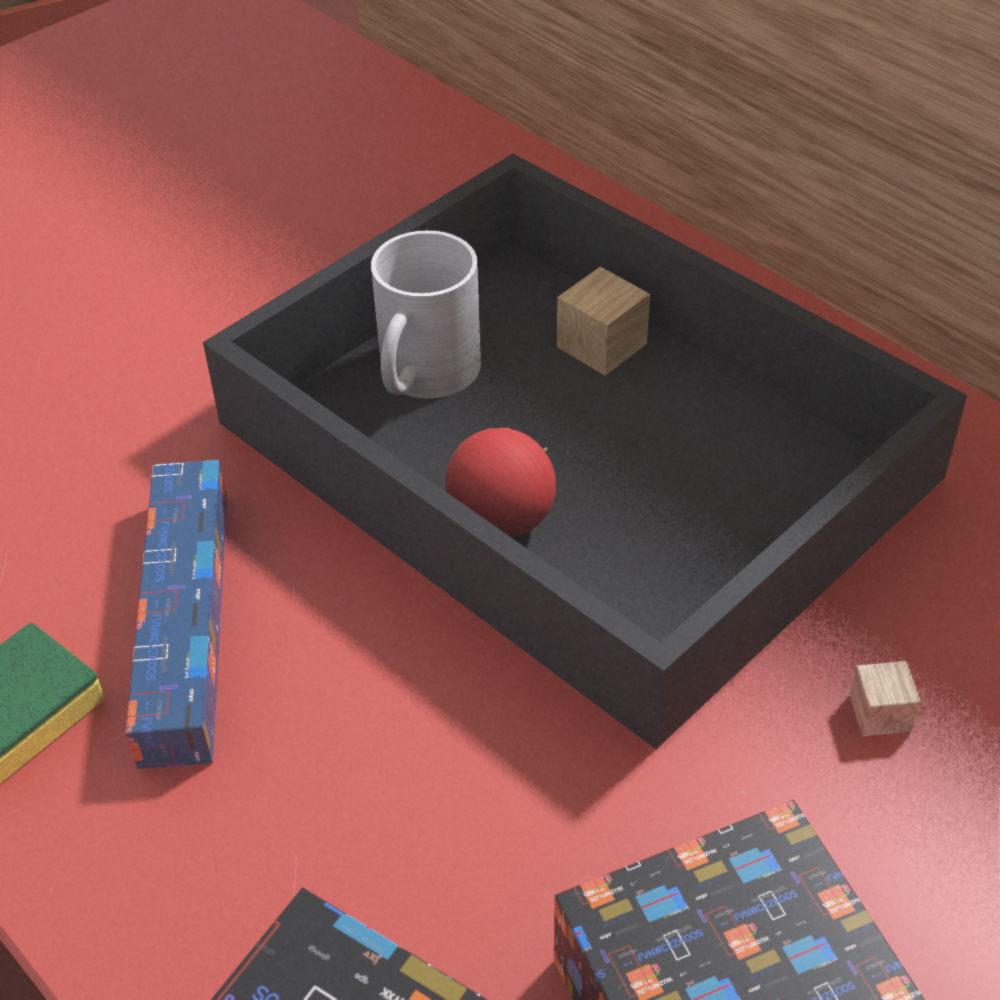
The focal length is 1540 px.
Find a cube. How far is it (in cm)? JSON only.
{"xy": [602, 320], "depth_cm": 107.3}
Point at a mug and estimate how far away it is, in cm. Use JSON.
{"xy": [427, 322], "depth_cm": 104.0}
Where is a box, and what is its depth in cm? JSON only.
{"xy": [179, 618], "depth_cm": 91.2}
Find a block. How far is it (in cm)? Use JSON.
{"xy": [884, 698], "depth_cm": 87.1}
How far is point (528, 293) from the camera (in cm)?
116.9
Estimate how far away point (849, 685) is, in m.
0.91
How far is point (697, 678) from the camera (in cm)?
87.6
